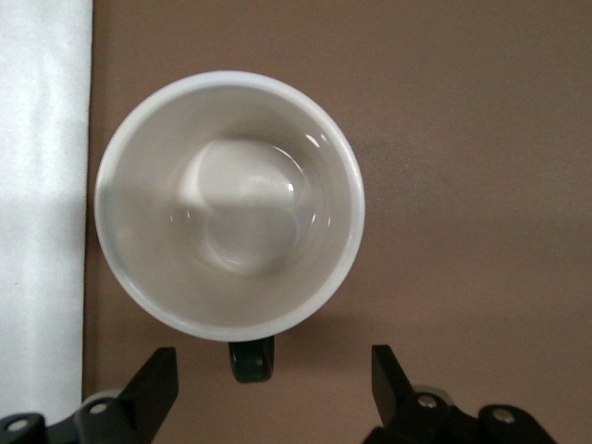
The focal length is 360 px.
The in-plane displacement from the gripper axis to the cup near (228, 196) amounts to 0.029 m to the left and 0.070 m up.
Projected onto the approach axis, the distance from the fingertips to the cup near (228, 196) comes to 0.055 m.
